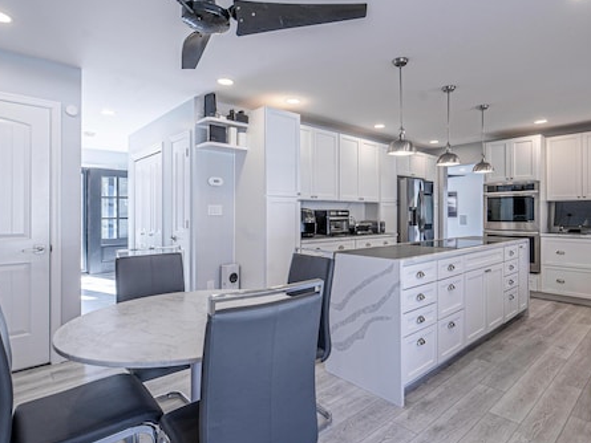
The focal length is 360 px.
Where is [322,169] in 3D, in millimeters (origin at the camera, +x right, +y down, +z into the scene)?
(356, -673, 4517)

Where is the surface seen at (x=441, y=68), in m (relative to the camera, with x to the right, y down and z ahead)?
(1.28, -1.34, 2.98)

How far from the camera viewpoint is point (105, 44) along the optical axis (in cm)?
276

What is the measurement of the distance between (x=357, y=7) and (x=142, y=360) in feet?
5.75

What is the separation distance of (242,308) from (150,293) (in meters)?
1.57

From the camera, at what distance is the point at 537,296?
16.2 feet

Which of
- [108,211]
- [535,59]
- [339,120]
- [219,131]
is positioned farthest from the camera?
[108,211]

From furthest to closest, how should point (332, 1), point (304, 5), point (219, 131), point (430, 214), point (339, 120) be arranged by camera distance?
point (430, 214) > point (339, 120) > point (219, 131) > point (332, 1) > point (304, 5)

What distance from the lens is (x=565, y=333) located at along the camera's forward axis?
345 cm

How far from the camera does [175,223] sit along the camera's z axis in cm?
424

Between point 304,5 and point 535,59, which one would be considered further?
point 535,59

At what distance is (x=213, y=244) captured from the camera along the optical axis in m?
4.06

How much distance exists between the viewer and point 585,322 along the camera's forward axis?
3745 mm

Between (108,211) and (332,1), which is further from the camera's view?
(108,211)

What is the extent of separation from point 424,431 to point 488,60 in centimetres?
280

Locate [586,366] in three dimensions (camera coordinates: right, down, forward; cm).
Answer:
(234, 117, 271)

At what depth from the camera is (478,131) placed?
523 centimetres

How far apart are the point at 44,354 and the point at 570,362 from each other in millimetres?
4356

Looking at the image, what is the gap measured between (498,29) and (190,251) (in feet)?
11.1

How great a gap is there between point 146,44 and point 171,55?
209mm

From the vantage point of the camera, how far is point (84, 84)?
3.64m

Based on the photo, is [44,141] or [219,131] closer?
[44,141]

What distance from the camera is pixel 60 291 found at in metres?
3.17
